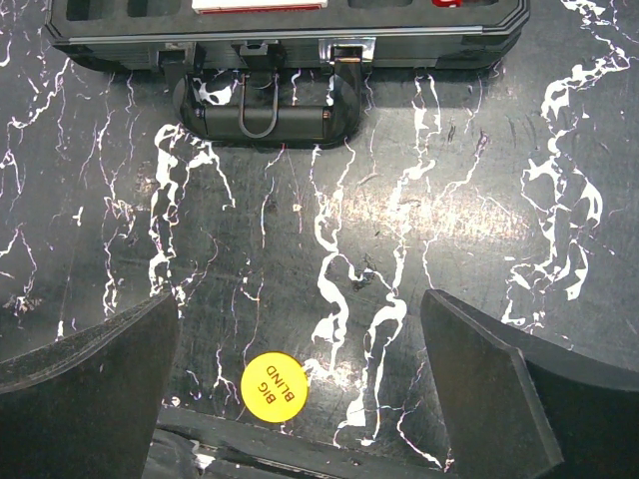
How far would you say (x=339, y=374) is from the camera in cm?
30.5

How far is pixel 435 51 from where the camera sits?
28.4 centimetres

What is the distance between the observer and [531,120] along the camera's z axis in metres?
0.302

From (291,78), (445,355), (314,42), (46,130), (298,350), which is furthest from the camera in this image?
(46,130)

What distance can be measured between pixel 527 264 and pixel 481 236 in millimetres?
35

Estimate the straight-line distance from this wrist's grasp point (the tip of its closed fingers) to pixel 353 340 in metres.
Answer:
0.168

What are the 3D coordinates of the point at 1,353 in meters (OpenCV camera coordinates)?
(-0.266, 0.095, 0.349)

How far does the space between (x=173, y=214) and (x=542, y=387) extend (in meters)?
0.306

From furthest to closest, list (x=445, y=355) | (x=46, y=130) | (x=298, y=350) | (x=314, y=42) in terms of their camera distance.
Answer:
(x=46, y=130), (x=298, y=350), (x=314, y=42), (x=445, y=355)

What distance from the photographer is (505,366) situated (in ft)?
0.290

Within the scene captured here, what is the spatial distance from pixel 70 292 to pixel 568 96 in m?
0.402

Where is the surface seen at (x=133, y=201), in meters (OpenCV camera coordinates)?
(-0.150, -0.031, 0.343)

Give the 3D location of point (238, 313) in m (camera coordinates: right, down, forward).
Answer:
(-0.061, 0.055, 0.321)

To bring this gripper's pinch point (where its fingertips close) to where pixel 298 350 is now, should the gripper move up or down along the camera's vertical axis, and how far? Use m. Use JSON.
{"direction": "down", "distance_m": 0.060}

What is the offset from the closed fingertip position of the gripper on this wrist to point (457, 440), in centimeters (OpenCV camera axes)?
(4.4, 3.3, -3.3)

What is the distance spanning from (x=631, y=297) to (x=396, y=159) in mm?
177

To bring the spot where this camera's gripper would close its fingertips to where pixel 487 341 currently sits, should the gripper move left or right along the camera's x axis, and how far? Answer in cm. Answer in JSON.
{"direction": "right", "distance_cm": 4.4}

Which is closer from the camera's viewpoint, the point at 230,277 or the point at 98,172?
the point at 230,277

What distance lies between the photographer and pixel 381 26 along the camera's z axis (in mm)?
269

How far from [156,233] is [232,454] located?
178 millimetres

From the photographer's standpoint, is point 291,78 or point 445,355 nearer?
point 445,355

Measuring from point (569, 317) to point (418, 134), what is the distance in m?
0.159

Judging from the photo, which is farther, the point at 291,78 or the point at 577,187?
the point at 291,78

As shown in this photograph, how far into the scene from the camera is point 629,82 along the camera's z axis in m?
0.295

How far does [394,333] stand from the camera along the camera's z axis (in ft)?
0.991

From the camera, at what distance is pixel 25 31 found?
0.376 metres

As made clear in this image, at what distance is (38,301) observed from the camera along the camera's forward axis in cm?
34.8
